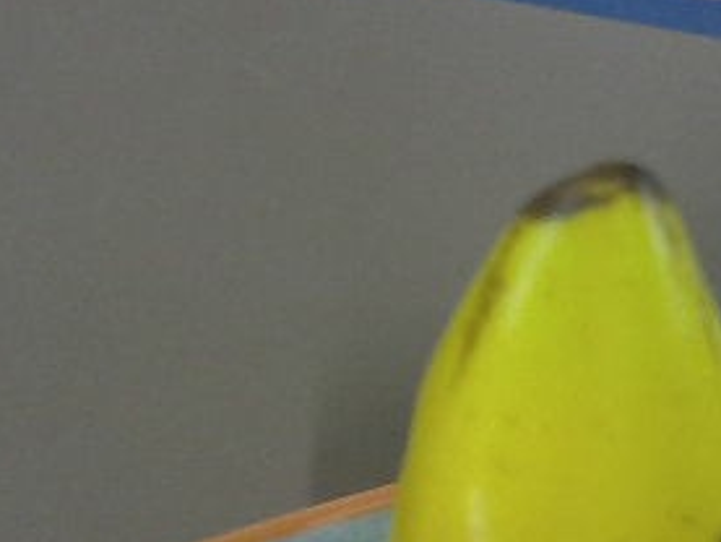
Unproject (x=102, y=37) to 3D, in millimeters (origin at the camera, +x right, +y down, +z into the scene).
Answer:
(-57, -51, 275)

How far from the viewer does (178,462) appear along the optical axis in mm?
266

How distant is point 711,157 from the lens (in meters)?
0.294

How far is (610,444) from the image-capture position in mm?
102

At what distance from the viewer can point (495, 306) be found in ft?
0.362

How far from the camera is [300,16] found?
28.2 centimetres

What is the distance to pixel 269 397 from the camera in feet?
0.887

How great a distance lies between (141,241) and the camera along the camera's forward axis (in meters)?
0.271

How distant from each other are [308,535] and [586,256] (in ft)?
0.378

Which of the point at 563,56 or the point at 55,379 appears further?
the point at 563,56

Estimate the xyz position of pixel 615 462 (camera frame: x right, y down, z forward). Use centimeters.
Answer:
(2.2, 1.6, 10.2)

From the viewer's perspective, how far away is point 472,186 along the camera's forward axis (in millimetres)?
284

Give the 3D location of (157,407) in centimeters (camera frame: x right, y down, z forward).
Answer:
(-4.4, 3.0, 26.7)

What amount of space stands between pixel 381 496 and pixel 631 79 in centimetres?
13.4

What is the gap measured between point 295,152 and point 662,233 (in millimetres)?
177

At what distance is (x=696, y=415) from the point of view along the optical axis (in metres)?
0.104

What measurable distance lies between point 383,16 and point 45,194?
0.087m

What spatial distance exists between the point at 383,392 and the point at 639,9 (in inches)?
4.44

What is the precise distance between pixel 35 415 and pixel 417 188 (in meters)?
0.099
